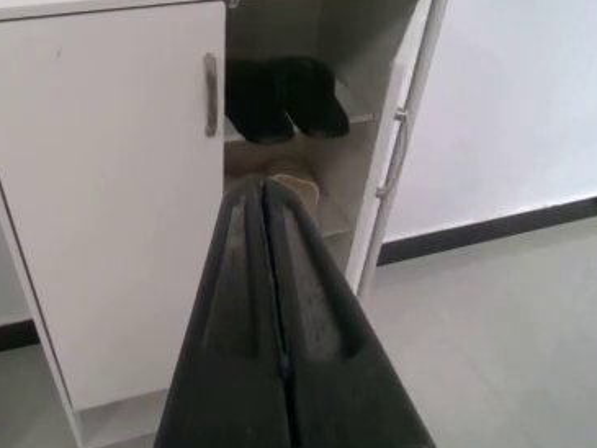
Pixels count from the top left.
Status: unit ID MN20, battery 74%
Q1. What's the range from the camera to the black slippers at pixel <287, 97>? Use a full sentence.
A1. The estimated depth of the black slippers at pixel <287, 97> from the camera is 74.9cm.

Q2. quick q: the surface at <4, 414> under 200cm from the cam? Answer yes or no.
A2. Yes.

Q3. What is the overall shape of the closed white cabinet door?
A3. A flat rectangle

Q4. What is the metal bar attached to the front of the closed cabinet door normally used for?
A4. Pulling the door open

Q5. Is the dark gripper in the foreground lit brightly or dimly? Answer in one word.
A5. Dimly

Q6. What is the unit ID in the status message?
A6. MN20

